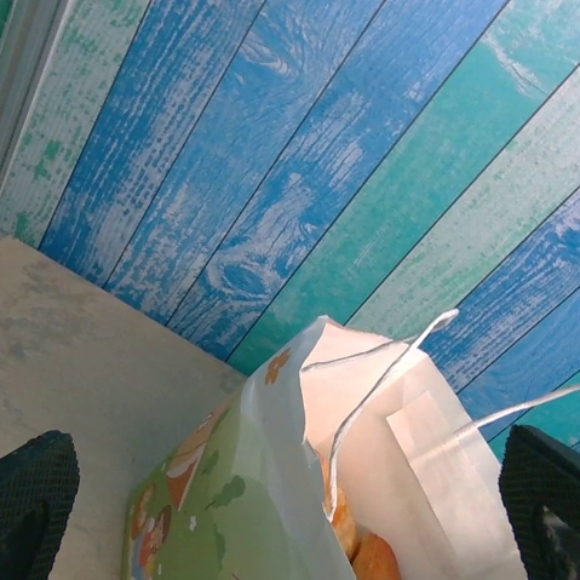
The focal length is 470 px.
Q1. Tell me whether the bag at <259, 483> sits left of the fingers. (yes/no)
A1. yes

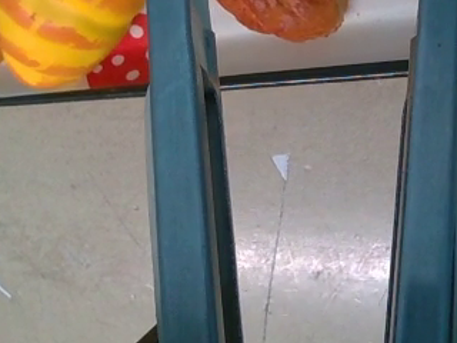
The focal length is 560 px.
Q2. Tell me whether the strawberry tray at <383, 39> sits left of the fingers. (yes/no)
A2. no

